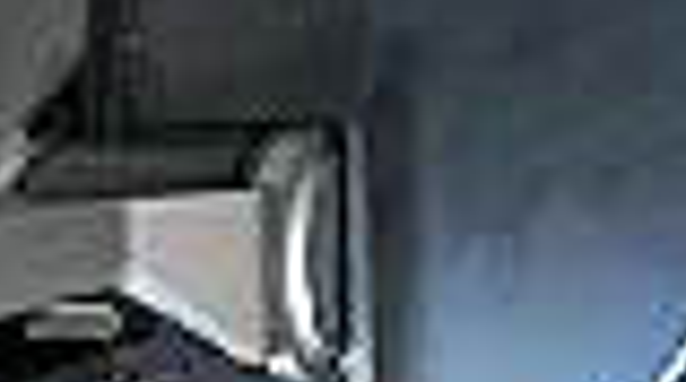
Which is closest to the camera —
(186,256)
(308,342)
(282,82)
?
(186,256)

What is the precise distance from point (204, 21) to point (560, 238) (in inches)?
10.64

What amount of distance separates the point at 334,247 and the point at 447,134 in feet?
0.30

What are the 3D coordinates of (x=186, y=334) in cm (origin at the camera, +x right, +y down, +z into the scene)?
(-6.4, 5.9, 31.3)

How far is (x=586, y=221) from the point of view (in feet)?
1.27

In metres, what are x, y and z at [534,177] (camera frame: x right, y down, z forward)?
(0.102, -0.007, 0.399)

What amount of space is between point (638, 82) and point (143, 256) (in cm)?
26.0

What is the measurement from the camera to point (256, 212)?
0.33 meters

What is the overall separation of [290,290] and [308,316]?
17 mm

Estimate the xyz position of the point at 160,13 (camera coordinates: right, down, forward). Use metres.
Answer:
(-0.120, -0.118, 0.520)

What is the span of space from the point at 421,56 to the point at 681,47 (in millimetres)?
136

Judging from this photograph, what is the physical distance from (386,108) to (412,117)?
1.6cm

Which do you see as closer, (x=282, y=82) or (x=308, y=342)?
(x=308, y=342)

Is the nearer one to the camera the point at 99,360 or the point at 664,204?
the point at 99,360

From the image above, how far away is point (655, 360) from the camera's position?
37.2cm

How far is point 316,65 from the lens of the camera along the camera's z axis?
1.557 feet

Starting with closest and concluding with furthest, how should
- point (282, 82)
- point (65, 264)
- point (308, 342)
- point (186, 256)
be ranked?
point (65, 264)
point (186, 256)
point (308, 342)
point (282, 82)

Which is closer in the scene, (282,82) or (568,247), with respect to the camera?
(568,247)

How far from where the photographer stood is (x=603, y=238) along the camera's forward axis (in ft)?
1.26

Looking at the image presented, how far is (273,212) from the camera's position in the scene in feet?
1.14

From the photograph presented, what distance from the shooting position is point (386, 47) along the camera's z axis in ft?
1.42

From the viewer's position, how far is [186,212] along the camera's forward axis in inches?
11.72

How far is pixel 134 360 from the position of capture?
291mm
